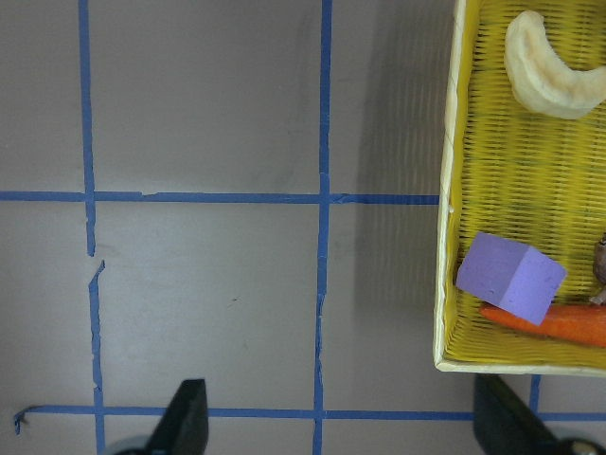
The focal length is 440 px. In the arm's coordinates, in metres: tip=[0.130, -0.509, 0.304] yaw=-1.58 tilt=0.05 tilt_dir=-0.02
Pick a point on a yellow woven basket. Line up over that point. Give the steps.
Yellow woven basket: at (525, 172)
Where the gripper would land: (318, 266)
Gap right in the image ~ 0.209 m
Gap up in the image ~ 0.094 m
Image right, in the arm's axes = (cos(yaw), sin(yaw)) = (cos(-1.58), sin(-1.58)) = (-0.009, -1.000)
Image up, in the arm's axes = (-sin(yaw), cos(yaw)) = (1.000, -0.009)
Move = gap right * image right + gap up * image up = 0.209 * (-0.009, -1.000) + 0.094 * (1.000, -0.009) = (0.092, -0.210) m
Target = tip + move = (0.130, -0.509) + (0.092, -0.210) = (0.222, -0.719) m
Distance to move = sqrt(0.092**2 + (-0.210)**2) = 0.229 m
Lined up already (within 0.02 m)? 0.229 >= 0.02, so no
